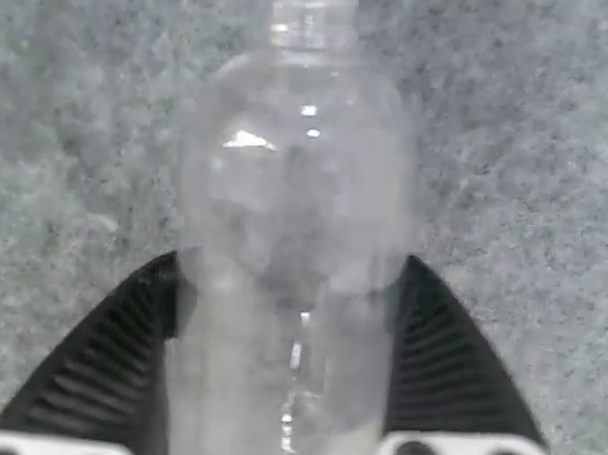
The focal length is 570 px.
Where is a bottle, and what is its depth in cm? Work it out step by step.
Location: (296, 175)
Edge pixels: (183, 213), (409, 224)
Size in the image = √((409 − 183)² + (224 − 213)²) = 226 px
Physical size ≈ 5.6 cm
Distance = focal length × physical size / size in the image = 570 × 5.6 / 226 = 14.1 cm
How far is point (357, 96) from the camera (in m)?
0.132
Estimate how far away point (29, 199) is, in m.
0.131
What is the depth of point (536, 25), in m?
0.142
